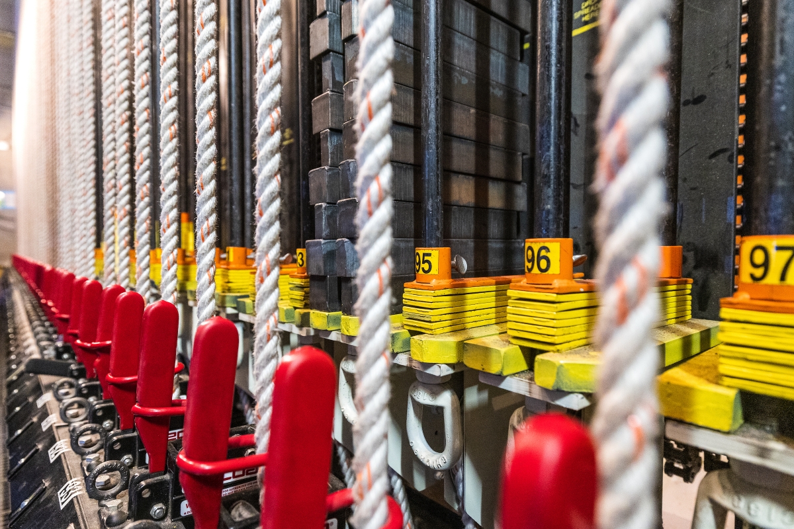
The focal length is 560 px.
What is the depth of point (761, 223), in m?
0.62
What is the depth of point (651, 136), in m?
0.33
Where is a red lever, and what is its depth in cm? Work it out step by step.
Pixel: (157, 378)
Edge pixels: (152, 472), (160, 301)
Size in pixels = √((160 - 152)² + (472 - 301)²) = 171 px
Actual size ≈ 21.0 cm
Distance = focal length × actual size / size in pixels = 560 × 21.0 / 171 = 68.8 cm
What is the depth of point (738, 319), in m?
0.58
